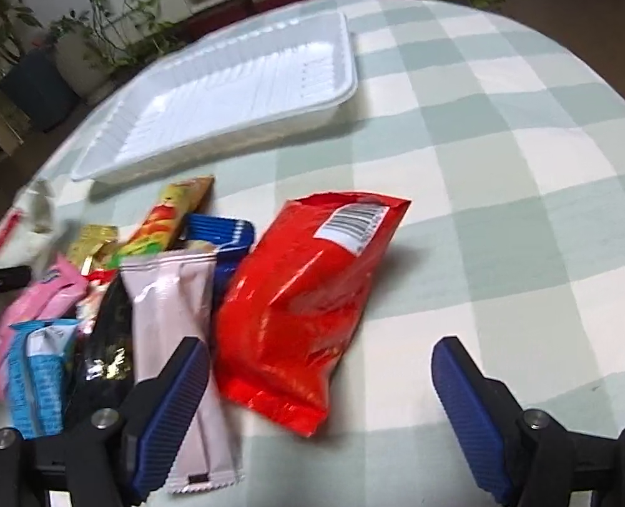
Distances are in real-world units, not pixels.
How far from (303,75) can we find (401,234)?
21.6 cm

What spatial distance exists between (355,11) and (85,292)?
41.2 cm

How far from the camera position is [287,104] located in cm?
30.8

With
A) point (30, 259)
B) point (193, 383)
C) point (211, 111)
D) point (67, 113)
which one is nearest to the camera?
point (193, 383)

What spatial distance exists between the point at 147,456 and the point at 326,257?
0.107 m

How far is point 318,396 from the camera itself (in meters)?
0.138

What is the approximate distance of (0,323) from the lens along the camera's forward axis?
208 mm

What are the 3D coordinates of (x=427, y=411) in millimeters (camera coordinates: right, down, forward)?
(47, 66, 144)

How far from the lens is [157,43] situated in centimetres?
165.4

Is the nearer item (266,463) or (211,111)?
(266,463)

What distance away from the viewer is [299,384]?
14.0 centimetres

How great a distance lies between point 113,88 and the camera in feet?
6.198

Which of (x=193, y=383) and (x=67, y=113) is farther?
(x=67, y=113)

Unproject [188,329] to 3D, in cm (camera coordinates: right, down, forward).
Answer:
(-5.3, 3.3, 15.6)

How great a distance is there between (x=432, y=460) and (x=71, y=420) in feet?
0.560

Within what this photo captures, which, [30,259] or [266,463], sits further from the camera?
[30,259]

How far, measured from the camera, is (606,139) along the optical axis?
180 millimetres

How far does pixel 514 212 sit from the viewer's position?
0.584 feet

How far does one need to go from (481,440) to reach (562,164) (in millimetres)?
181

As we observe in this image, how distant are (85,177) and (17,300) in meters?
0.129

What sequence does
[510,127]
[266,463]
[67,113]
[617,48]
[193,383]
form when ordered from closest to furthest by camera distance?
[193,383] → [266,463] → [510,127] → [617,48] → [67,113]

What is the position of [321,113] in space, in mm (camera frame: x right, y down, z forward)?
(6, -98, 256)

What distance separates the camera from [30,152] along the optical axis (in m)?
1.967
